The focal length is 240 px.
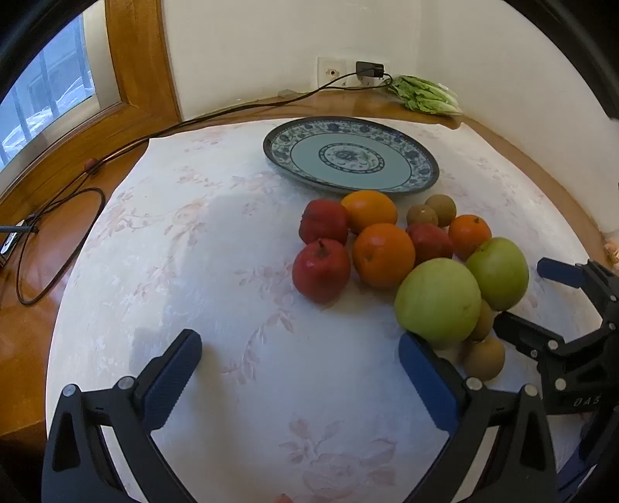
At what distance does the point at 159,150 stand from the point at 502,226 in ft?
1.420

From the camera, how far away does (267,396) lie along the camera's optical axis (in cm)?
9.7

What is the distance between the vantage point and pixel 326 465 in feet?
0.252

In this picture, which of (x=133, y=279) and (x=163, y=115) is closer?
(x=133, y=279)

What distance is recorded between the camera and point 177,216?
0.565ft

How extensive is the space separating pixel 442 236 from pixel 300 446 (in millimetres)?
135

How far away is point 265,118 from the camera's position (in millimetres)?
334

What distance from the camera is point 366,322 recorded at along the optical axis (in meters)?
0.121

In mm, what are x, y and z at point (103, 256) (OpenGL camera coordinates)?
(-164, 7, -147)

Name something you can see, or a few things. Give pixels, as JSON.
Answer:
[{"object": "empty blue patterned plate", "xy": [277, 154]}, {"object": "black cable", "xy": [231, 110]}]

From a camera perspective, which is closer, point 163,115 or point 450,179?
point 450,179

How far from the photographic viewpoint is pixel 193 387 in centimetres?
9.8

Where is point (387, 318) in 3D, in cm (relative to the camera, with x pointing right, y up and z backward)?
(4.6, -2.9, -12.2)

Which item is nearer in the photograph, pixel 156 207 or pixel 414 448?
pixel 414 448

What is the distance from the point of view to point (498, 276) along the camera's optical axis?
10.0 centimetres

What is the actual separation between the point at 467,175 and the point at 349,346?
263 millimetres

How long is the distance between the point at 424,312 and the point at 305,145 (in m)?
0.211

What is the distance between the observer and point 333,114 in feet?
1.146
